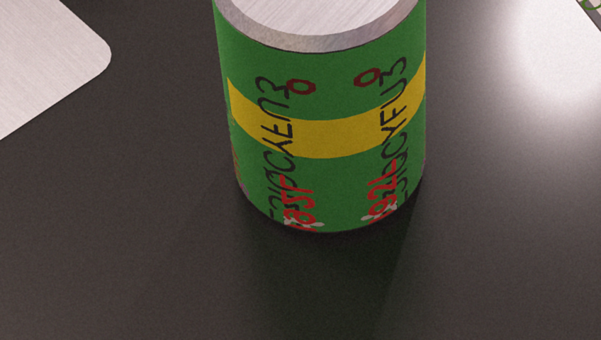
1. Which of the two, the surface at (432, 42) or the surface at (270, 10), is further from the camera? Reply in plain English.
The surface at (432, 42) is farther.
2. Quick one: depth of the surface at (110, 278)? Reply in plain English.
Roughly 0.671 m.
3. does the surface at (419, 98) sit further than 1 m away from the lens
No
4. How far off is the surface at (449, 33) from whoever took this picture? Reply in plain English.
Roughly 0.737 m.
